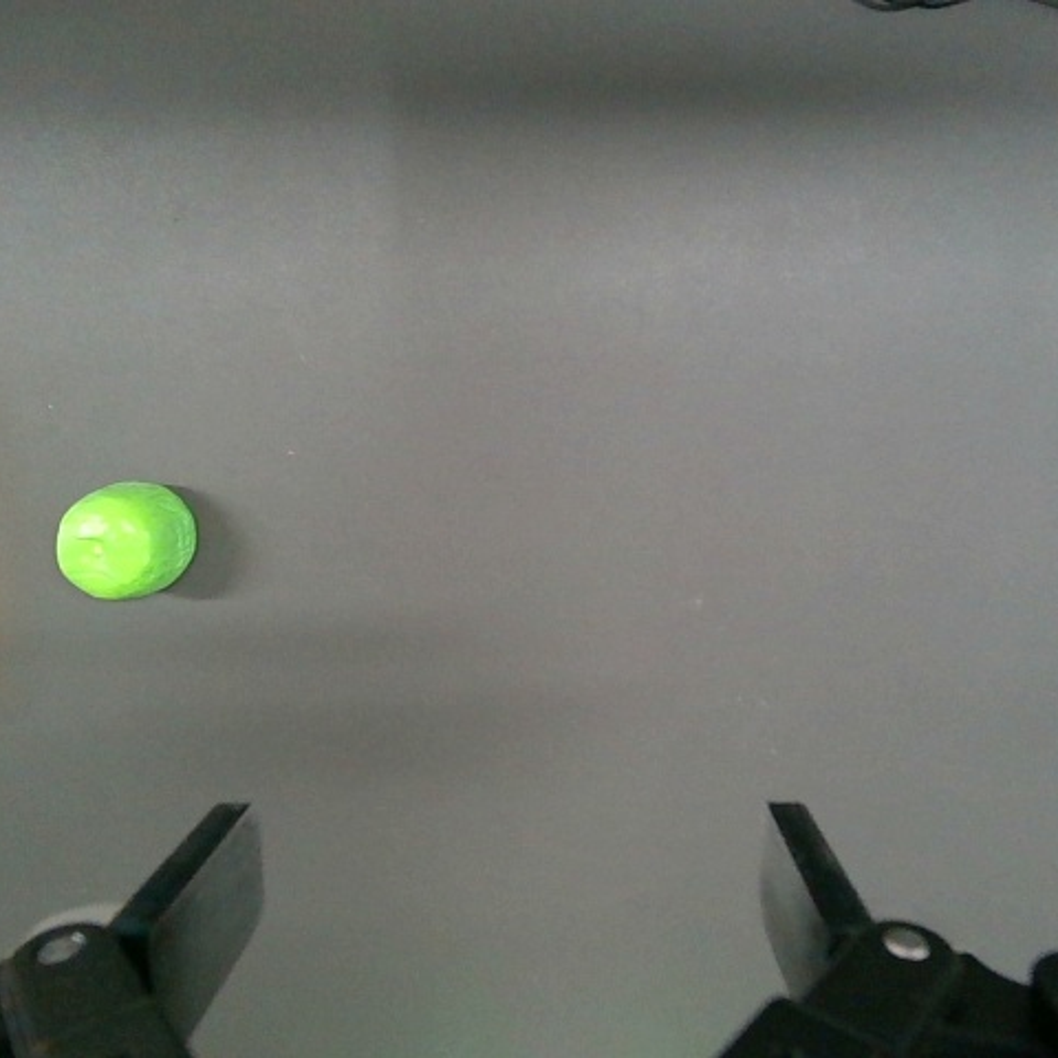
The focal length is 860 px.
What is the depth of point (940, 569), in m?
0.58
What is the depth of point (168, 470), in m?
0.58
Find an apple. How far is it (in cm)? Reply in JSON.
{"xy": [128, 541], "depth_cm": 52.1}
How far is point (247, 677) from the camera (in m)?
0.60
